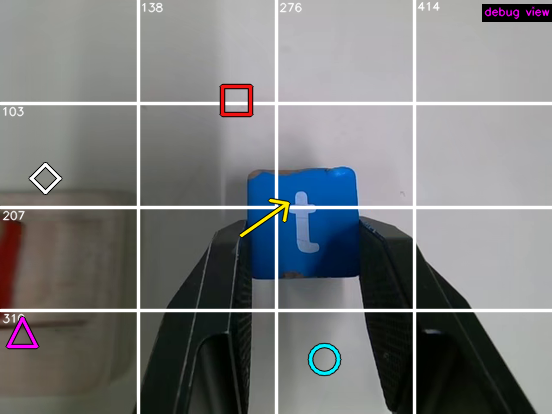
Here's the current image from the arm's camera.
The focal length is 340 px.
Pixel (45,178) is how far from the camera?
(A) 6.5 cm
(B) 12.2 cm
B

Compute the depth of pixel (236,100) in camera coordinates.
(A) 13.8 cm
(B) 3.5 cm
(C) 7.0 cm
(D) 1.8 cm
A

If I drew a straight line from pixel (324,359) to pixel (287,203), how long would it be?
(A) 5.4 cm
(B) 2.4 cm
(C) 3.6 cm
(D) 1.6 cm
A

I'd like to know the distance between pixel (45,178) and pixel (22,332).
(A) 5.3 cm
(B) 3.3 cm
A

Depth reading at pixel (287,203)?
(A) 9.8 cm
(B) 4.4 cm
A

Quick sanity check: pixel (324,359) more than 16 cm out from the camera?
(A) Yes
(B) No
B

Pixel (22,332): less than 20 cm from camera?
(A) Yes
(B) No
A

